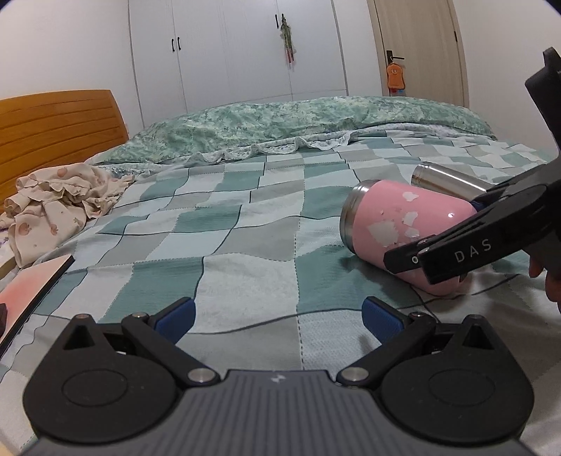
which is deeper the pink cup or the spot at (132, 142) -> When the pink cup and the spot at (132, 142) are compared by camera distance, the farther is the spot at (132, 142).
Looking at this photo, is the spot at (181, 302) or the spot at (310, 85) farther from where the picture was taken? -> Looking at the spot at (181, 302) and the spot at (310, 85), the one further back is the spot at (310, 85).
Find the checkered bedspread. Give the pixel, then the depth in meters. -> (228, 224), 0.374 m
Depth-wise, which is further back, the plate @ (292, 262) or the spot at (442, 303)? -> No plate in view, so I can't say.
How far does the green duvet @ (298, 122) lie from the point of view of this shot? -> The green duvet @ (298, 122) lies at roughly 0.885 m from the camera.
